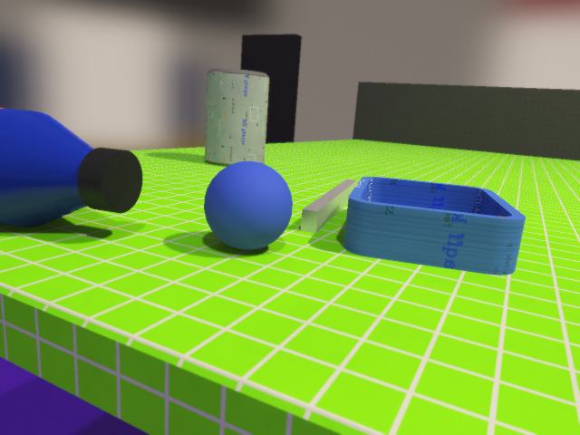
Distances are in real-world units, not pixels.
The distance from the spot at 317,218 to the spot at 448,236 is 3.0 inches.
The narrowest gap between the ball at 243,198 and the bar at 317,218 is 1.1 inches.
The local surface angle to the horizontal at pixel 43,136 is 37°.
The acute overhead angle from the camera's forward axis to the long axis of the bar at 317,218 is 16°.
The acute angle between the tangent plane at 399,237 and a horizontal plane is 90°.
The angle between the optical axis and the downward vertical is 77°.
